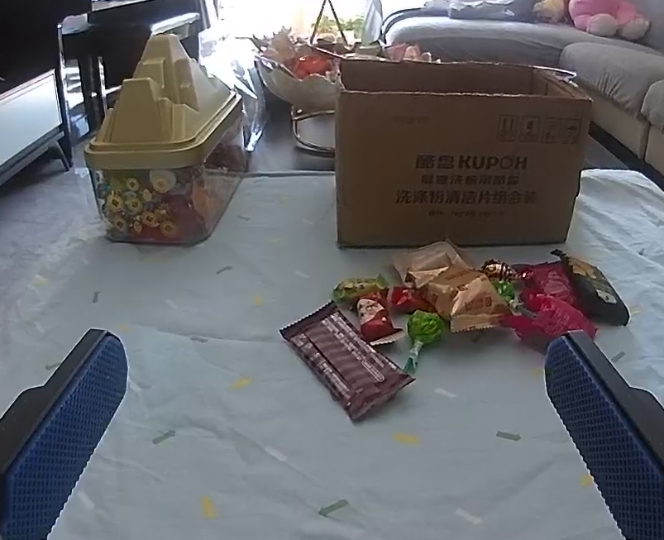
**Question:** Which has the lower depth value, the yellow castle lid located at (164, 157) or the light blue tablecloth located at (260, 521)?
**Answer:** light blue tablecloth

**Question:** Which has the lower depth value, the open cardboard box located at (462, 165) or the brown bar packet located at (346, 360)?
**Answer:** brown bar packet

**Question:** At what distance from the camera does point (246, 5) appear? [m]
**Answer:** 3.924

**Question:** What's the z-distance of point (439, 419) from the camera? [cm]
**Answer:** 30.2

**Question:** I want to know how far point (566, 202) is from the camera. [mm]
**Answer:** 446

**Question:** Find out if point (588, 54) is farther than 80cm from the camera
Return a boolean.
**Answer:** True

